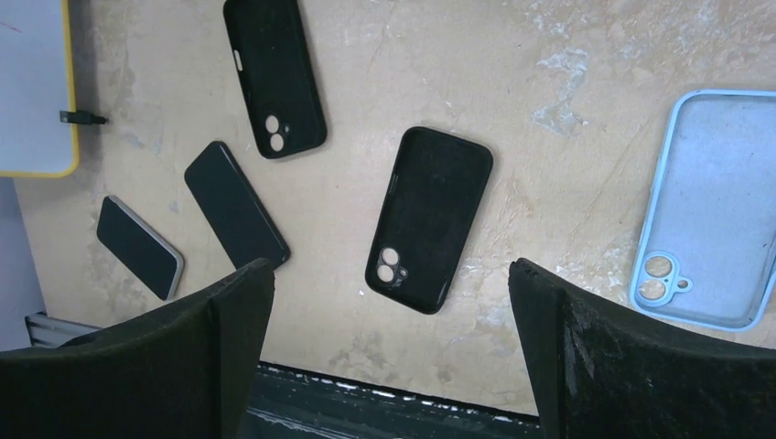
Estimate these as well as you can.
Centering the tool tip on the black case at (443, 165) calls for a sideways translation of 4 centimeters right.
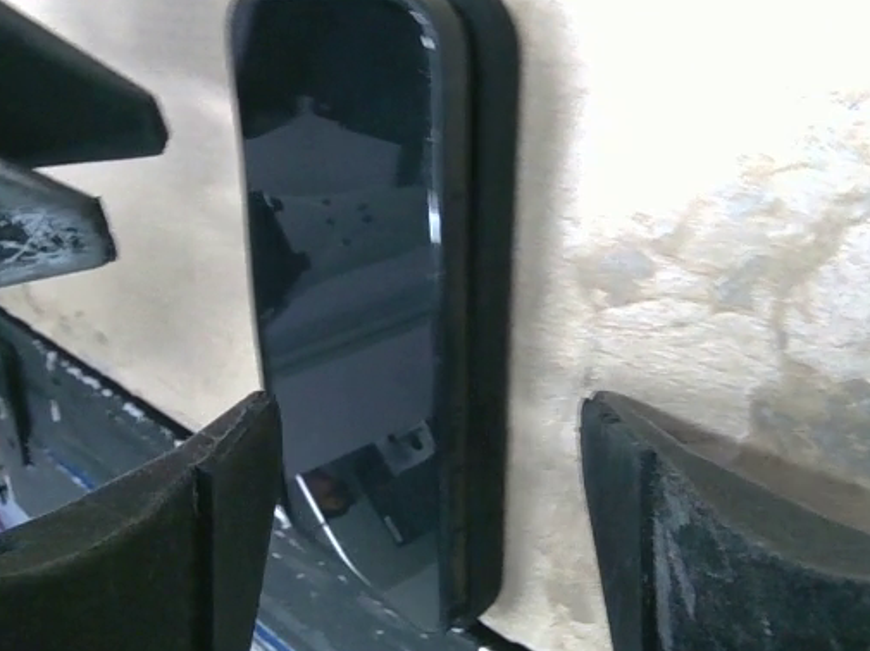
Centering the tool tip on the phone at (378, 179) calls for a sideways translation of 1 centimeter left.
